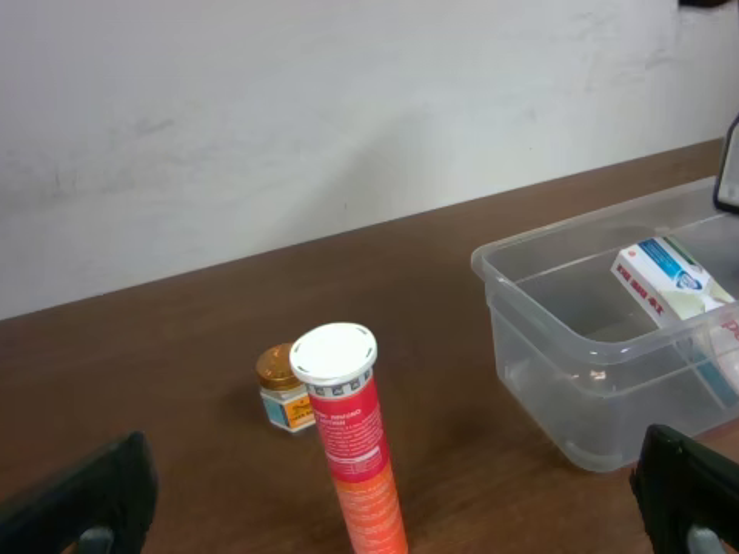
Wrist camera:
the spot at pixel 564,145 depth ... 68.1 cm
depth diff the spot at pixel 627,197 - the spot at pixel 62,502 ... 52.8 cm
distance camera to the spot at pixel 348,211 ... 64.1 cm
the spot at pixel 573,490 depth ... 27.3 cm
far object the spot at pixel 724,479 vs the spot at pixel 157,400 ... The spot at pixel 157,400
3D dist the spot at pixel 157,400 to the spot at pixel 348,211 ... 32.7 cm
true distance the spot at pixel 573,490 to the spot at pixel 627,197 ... 44.5 cm
